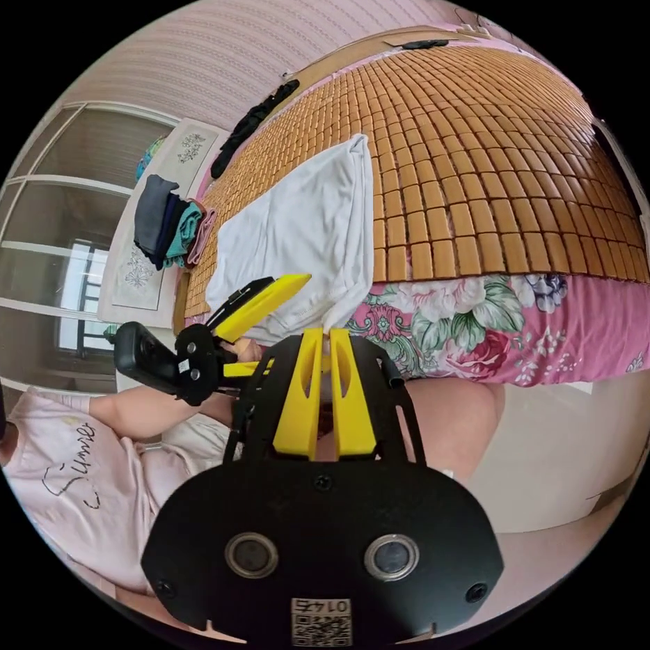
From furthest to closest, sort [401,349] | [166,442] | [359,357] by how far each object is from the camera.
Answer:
[166,442]
[401,349]
[359,357]

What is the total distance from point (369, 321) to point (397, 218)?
0.128m

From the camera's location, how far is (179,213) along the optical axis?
578mm

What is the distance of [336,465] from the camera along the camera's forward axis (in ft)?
0.155

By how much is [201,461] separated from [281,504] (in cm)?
43.8

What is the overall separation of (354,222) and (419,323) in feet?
0.469

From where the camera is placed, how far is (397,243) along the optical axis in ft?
0.672

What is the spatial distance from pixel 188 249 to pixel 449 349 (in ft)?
3.011

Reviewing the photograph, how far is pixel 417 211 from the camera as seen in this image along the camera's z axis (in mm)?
192

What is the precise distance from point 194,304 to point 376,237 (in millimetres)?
738

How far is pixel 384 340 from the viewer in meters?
0.213

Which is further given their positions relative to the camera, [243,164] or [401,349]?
[243,164]

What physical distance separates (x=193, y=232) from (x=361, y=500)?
0.890 metres

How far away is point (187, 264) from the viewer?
2.358ft

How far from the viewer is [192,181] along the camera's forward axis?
1.097 m

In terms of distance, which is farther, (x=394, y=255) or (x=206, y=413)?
(x=206, y=413)

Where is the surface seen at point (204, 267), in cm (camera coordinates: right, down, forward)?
(-45.3, -21.9, 64.0)

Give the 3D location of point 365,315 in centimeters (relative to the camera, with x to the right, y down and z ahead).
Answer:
(4.8, -1.1, 22.7)

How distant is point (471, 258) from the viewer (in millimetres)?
154

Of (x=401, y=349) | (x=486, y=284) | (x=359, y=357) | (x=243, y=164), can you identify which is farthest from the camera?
(x=243, y=164)

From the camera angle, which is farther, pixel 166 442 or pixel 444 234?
pixel 166 442

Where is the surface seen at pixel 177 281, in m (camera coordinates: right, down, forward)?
(-0.929, -0.280, 1.012)

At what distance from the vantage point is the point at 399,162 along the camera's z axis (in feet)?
0.676
